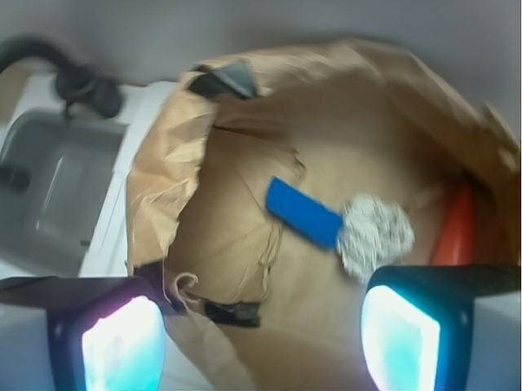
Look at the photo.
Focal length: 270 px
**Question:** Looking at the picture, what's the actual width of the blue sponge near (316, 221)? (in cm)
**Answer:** About 2.8 centimetres

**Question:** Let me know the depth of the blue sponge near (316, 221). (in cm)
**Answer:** About 21.9 centimetres

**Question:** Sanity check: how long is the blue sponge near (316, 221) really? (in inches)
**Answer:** About 2.6 inches

